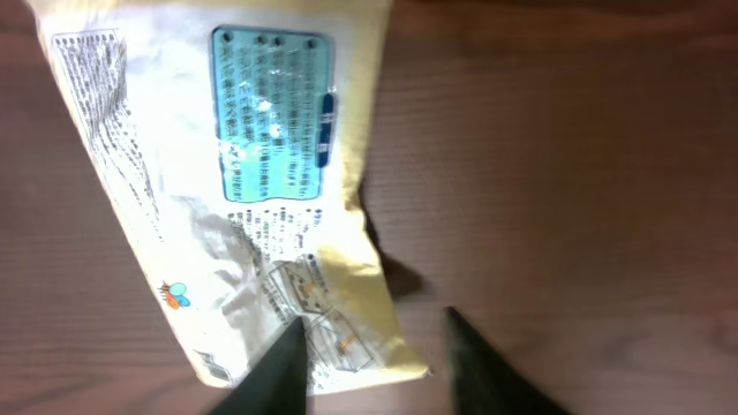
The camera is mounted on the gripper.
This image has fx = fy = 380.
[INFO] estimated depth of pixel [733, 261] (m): 0.232
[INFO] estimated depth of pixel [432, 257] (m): 0.210
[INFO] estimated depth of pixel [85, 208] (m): 0.178
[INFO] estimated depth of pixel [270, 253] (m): 0.173
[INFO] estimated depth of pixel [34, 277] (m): 0.192
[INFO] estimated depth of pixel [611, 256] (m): 0.222
